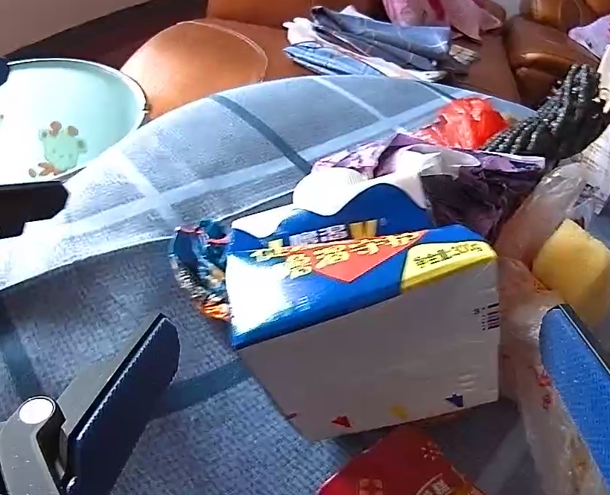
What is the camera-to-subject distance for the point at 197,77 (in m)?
0.960

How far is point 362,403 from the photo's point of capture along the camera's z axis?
13.4 centimetres

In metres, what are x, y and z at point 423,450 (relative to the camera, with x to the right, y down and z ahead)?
(0.040, 0.074, 0.150)

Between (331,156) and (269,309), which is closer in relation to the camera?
(269,309)

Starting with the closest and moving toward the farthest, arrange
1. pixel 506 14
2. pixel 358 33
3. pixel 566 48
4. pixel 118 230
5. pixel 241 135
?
1. pixel 118 230
2. pixel 241 135
3. pixel 358 33
4. pixel 566 48
5. pixel 506 14

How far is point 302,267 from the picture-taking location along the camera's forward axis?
0.126 metres

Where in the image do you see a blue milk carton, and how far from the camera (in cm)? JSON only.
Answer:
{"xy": [360, 292], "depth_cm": 11.1}

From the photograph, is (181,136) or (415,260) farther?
(181,136)

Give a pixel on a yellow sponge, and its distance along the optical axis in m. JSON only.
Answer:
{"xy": [572, 266], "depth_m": 0.173}

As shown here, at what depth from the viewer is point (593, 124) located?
0.193 m

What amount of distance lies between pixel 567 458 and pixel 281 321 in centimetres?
12.5

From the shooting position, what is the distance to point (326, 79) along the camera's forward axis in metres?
0.405

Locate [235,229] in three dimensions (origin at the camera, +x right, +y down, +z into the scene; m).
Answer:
(-0.024, -0.006, 0.160)

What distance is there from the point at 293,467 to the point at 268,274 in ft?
0.260

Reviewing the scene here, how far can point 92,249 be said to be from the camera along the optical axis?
202mm

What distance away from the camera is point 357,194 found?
0.498 feet

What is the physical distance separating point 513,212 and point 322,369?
0.117 meters

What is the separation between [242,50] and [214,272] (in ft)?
3.127

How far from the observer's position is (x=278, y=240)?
0.489ft
